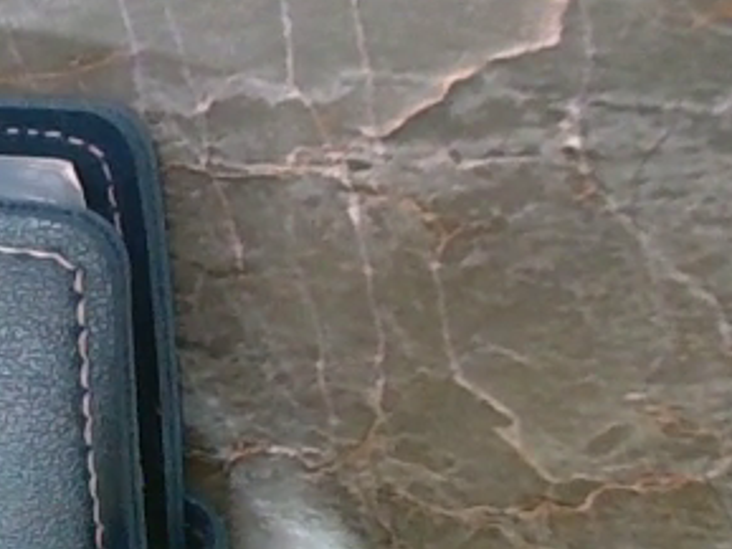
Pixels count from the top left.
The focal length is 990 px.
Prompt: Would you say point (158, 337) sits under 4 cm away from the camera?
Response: no

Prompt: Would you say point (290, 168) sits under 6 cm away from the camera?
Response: no

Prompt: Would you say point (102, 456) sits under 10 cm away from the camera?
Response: yes

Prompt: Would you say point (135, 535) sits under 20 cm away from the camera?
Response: yes

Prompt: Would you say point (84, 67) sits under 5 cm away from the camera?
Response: no

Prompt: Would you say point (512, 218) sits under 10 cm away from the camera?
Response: yes

